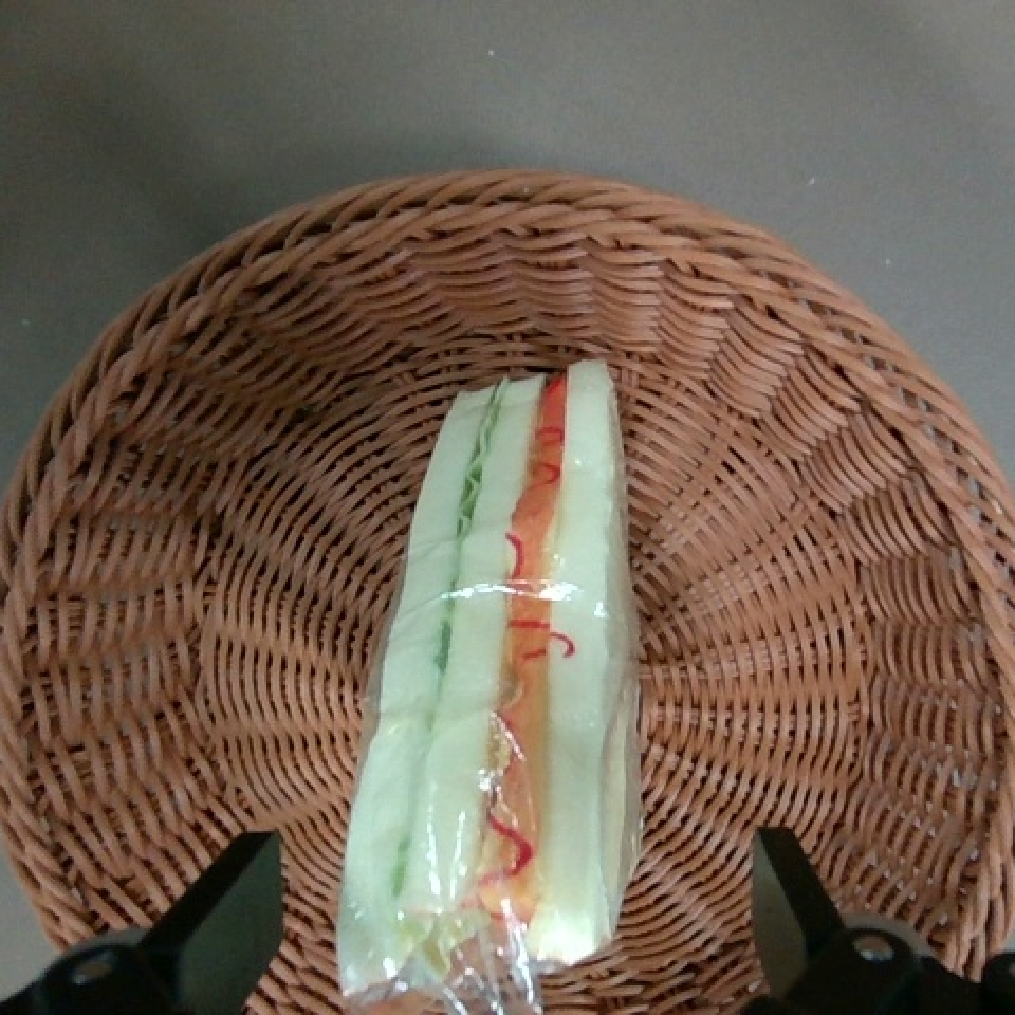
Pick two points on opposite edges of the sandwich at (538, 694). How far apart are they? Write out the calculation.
Physical size ≈ 5.7 cm
Edge pixels: (375, 673), (637, 708)
Apparent size = sqrt((637 - 375)^2 + (708 - 673)^2) = 264 px
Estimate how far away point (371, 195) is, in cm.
19.8
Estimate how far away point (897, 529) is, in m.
0.222
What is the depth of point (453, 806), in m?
0.148
